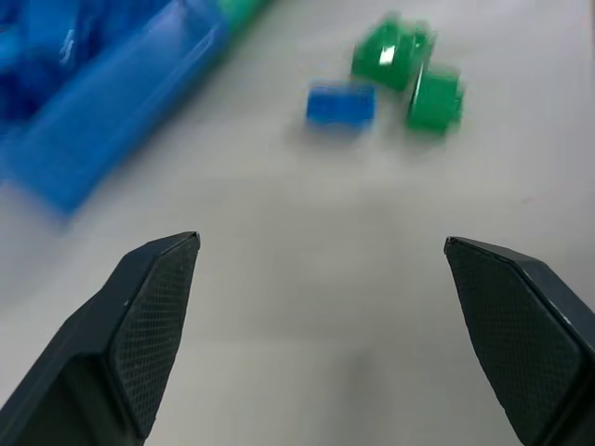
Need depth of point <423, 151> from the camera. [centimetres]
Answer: 17.6 centimetres
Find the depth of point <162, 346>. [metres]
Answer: 0.074 metres
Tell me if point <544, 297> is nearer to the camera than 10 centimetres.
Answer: yes
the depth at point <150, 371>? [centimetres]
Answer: 6.8 centimetres
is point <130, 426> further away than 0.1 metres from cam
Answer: no
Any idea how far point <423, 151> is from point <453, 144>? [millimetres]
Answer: 15 millimetres
